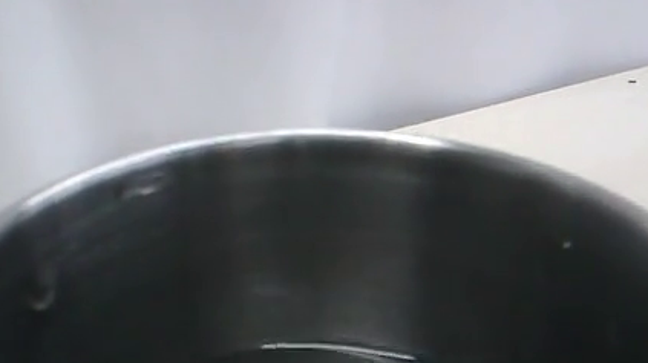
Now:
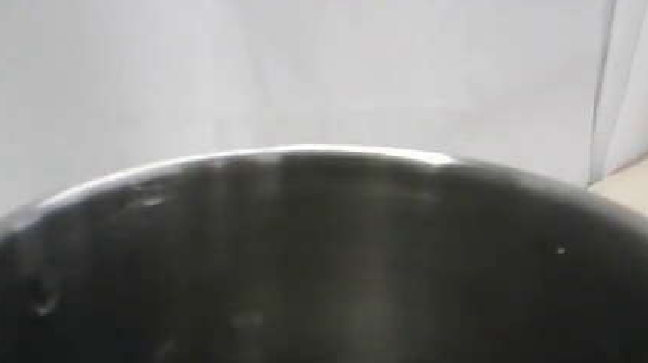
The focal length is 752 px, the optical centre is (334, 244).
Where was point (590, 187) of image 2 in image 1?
out of view
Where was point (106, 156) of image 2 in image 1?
out of view
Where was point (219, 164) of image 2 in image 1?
moved
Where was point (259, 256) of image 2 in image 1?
moved
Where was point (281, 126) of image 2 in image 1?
out of view
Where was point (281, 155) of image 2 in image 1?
moved
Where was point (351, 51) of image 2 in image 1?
out of view
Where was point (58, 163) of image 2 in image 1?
out of view
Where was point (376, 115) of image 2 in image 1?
out of view
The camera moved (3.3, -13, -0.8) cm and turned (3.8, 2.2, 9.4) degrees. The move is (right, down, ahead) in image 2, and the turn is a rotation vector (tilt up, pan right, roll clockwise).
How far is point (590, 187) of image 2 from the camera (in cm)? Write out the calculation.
In image 1: out of view, so can't triangulate
Depth: about 78.2 cm
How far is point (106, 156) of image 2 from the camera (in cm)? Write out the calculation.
In image 1: out of view, so can't triangulate
Depth: about 40.5 cm
